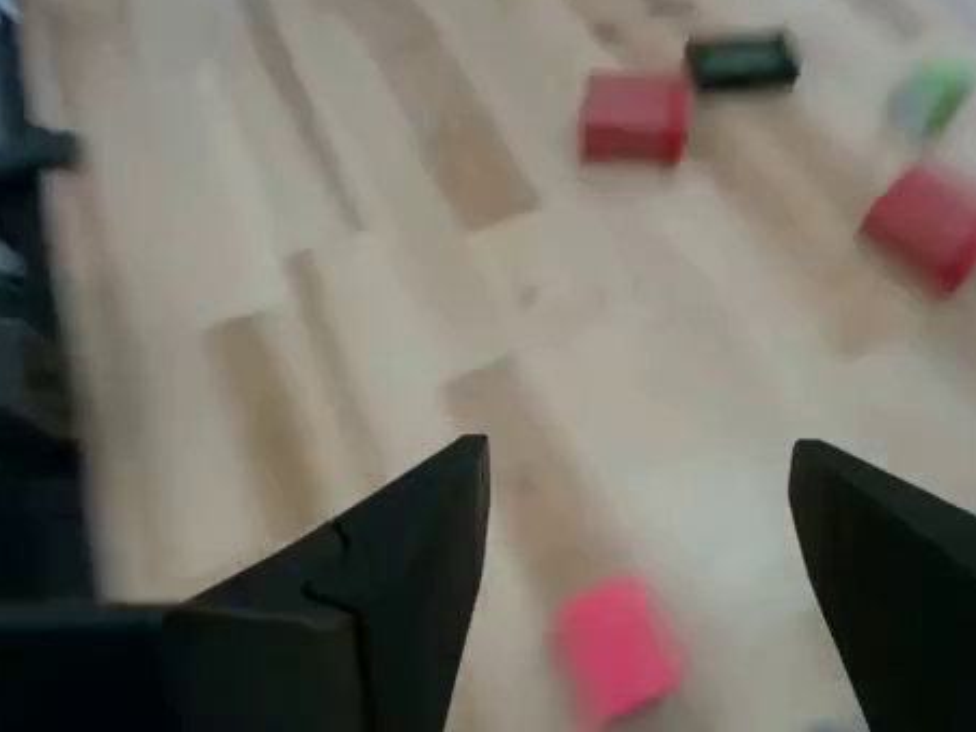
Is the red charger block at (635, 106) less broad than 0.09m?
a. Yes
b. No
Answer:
a. Yes
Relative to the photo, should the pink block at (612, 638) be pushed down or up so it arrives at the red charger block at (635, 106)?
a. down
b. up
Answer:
b. up
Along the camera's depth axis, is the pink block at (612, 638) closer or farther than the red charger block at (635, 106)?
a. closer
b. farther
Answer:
a. closer
